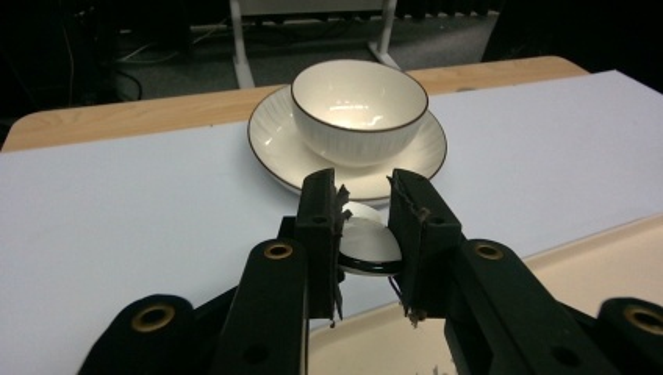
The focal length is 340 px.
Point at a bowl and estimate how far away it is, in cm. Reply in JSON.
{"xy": [360, 107], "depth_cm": 33.0}
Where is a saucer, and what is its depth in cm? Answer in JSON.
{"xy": [291, 161], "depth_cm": 31.1}
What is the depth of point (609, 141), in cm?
38.5
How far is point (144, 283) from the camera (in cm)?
23.0
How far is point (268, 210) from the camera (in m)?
0.281
